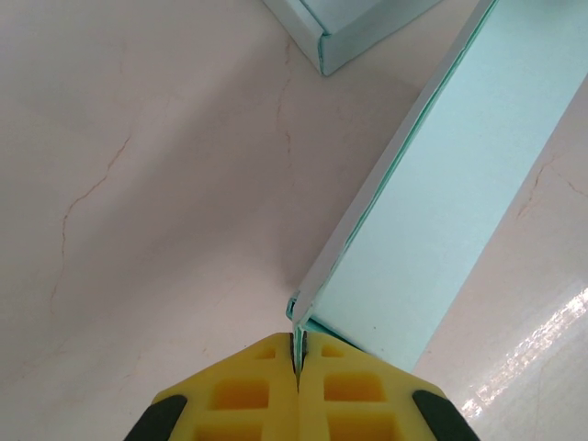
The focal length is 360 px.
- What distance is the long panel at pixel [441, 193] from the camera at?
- The long panel at pixel [441, 193] sits 115 mm from the camera.
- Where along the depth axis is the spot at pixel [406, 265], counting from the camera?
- The spot at pixel [406, 265] has a depth from the camera of 113 mm.
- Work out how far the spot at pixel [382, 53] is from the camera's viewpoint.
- From where the picture was taken, the spot at pixel [382, 53] is about 235 mm away.
